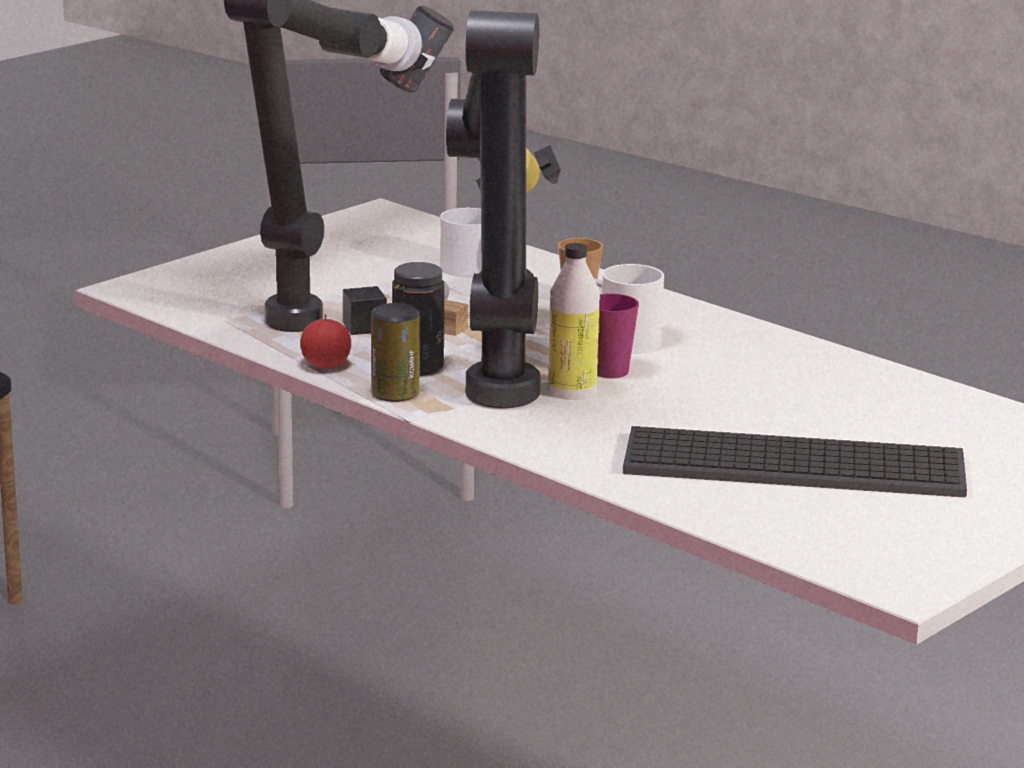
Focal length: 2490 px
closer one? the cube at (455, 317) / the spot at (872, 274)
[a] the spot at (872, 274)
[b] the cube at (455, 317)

b

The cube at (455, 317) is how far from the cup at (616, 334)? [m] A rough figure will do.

0.3 m

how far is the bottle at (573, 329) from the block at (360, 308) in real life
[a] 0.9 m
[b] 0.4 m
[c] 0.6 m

b

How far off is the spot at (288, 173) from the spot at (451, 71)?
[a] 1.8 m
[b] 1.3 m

a

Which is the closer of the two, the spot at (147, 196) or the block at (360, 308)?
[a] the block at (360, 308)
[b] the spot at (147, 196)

a

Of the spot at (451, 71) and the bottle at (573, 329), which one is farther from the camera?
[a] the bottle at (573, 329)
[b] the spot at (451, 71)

b

